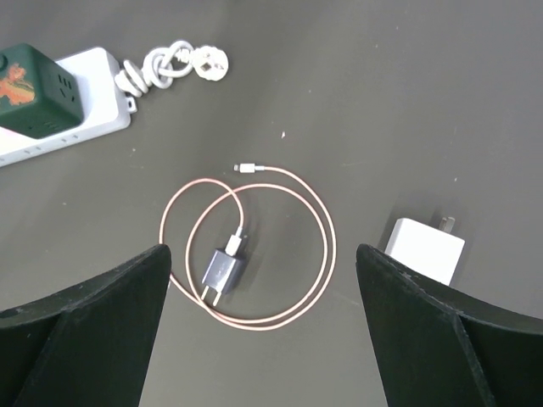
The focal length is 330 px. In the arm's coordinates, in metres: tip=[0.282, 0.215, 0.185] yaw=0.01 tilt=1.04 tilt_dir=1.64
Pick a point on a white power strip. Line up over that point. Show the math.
White power strip: at (108, 108)
Where the gripper would land: (283, 256)
Offset right in the picture: about -0.170 m
Offset up in the picture: about 0.143 m
Picture right, in the arm's axes = (cos(yaw), sin(yaw)) = (cos(0.01), sin(0.01)) = (1.000, 0.010)
Picture up, in the arm's axes = (-sin(yaw), cos(yaw)) = (-0.010, 1.000)
Move = offset right * picture right + offset up * picture up = -0.170 * (1.000, 0.010) + 0.143 * (-0.010, 1.000) = (-0.171, 0.141) m
Target = tip + move = (0.282, 0.215) + (-0.171, 0.141) = (0.111, 0.356) m
Distance to move = sqrt((-0.171)^2 + 0.141^2) = 0.222 m
Already lined up (within 0.02 m)? 0.222 >= 0.02, so no
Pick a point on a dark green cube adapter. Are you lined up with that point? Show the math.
Dark green cube adapter: at (40, 99)
Where the gripper would land: (283, 256)
Offset right in the picture: about -0.195 m
Offset up in the picture: about 0.125 m
Picture right, in the arm's axes = (cos(yaw), sin(yaw)) = (cos(0.01), sin(0.01)) = (1.000, 0.010)
Picture up, in the arm's axes = (-sin(yaw), cos(yaw)) = (-0.010, 1.000)
Move = offset right * picture right + offset up * picture up = -0.195 * (1.000, 0.010) + 0.125 * (-0.010, 1.000) = (-0.196, 0.123) m
Target = tip + move = (0.282, 0.215) + (-0.196, 0.123) = (0.086, 0.338) m
Distance to move = sqrt((-0.196)^2 + 0.123^2) = 0.231 m
Lined up (within 0.02 m)? 0.231 >= 0.02, so no
